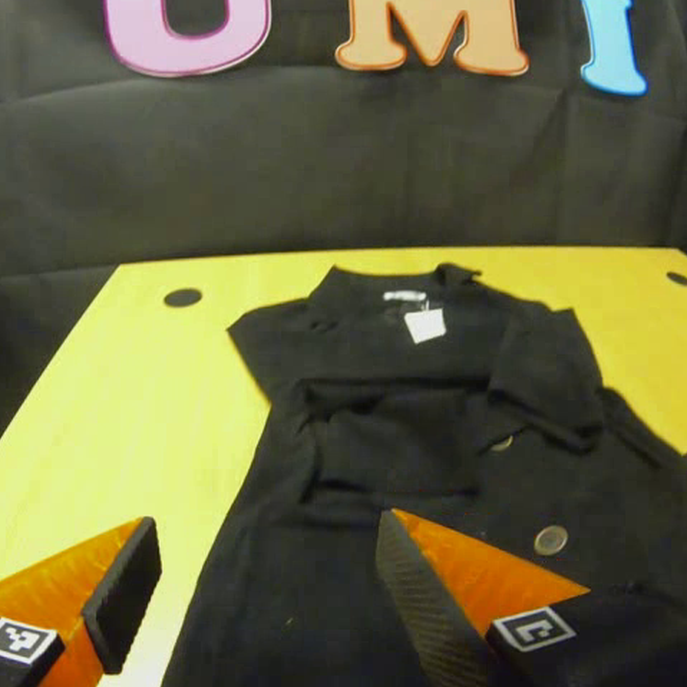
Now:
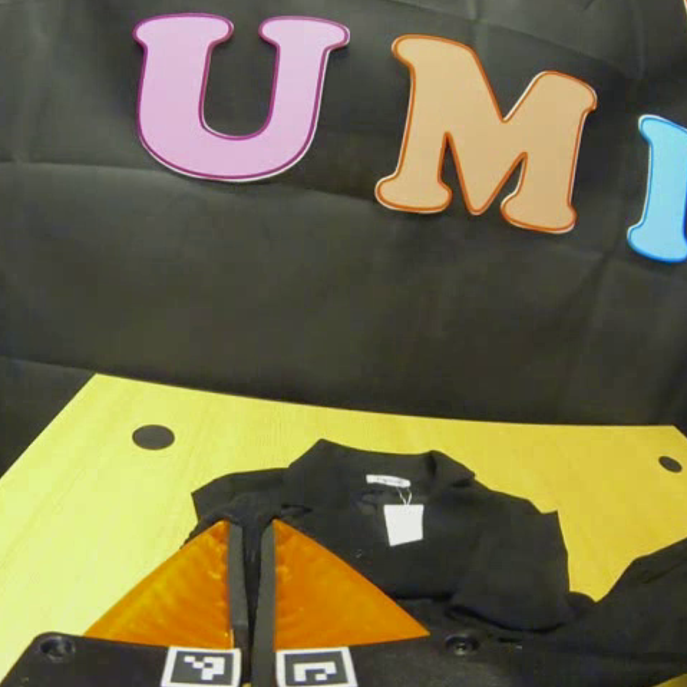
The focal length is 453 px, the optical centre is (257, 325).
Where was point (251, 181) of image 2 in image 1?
[224, 69]
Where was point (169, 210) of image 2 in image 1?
[156, 108]
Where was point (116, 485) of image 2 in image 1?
[154, 343]
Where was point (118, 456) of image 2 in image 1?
[152, 321]
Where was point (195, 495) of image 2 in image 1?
[230, 330]
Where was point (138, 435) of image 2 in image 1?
[168, 299]
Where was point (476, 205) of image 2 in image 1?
[431, 57]
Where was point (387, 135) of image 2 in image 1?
[336, 12]
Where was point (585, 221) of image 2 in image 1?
[538, 63]
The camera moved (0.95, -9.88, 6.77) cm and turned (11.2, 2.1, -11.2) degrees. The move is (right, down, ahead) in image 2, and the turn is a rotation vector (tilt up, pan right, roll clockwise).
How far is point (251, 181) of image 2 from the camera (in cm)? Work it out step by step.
Same point in image 1: (224, 69)
Lens distortion: too large to triangulate
Depth ~ 59.0 cm
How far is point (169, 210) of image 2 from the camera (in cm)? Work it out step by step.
Same point in image 1: (156, 108)
Lens distortion: too large to triangulate
Depth ~ 60.7 cm
